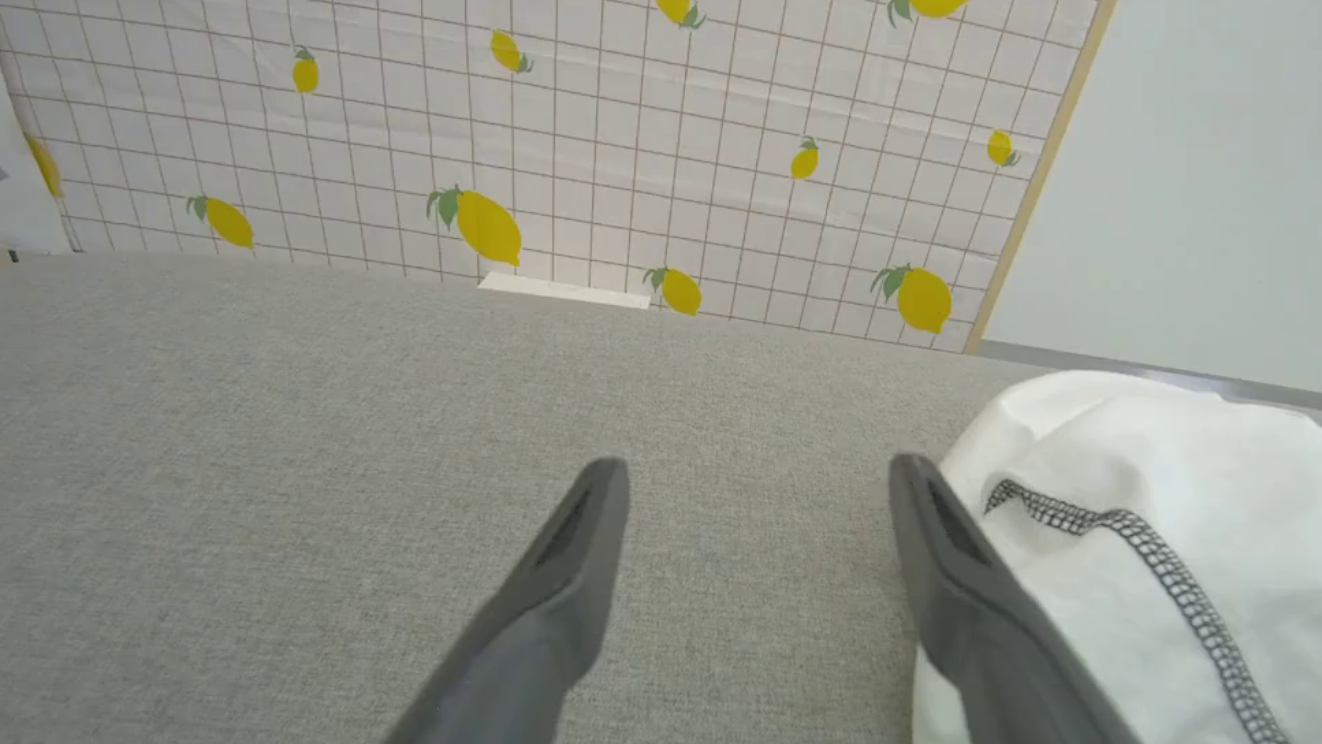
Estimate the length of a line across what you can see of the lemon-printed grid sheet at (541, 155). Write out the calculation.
Physical size ≈ 124.6 cm
Opposite edges: (51, 155), (1038, 155)
Size in pixels = 1038 - 51 = 987 px
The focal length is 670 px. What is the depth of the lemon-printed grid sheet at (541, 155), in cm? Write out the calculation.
Distance from the camera = focal length · physical size / size in pixels = 670 · 124.6 / 987 = 84.6 cm
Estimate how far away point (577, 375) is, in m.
0.32
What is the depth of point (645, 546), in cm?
23.5
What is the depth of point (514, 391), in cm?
30.4
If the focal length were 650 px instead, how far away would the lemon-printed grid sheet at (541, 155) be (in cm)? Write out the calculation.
Distance from the camera = focal length · physical size / size in pixels = 650 · 124.6 / 987 = 82.1 cm
